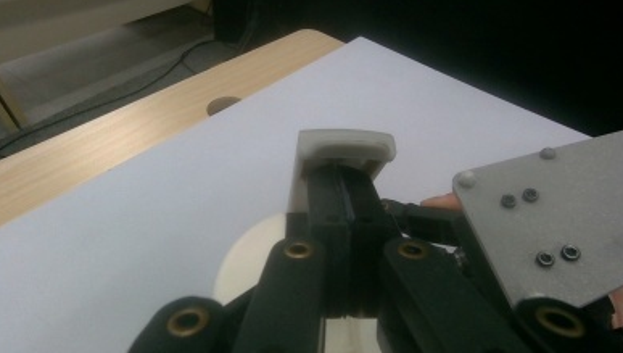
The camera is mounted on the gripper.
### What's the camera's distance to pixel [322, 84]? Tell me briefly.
The distance from the camera to pixel [322, 84] is 17.1 inches.

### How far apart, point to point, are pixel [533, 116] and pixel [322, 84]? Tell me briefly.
Pixel [533, 116] and pixel [322, 84] are 10.4 inches apart.

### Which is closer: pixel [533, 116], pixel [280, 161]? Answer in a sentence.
Comparing pixel [533, 116] and pixel [280, 161], the smaller distance from the camera belongs to pixel [280, 161].

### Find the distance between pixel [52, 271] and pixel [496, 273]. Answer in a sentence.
The vector from pixel [52, 271] to pixel [496, 273] has a length of 10.9 inches.

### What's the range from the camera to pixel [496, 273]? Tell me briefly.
The picture puts pixel [496, 273] at a depth of 4.0 inches.

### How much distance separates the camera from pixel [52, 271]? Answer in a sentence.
Relative to the camera, pixel [52, 271] sits at a depth of 9.5 inches.

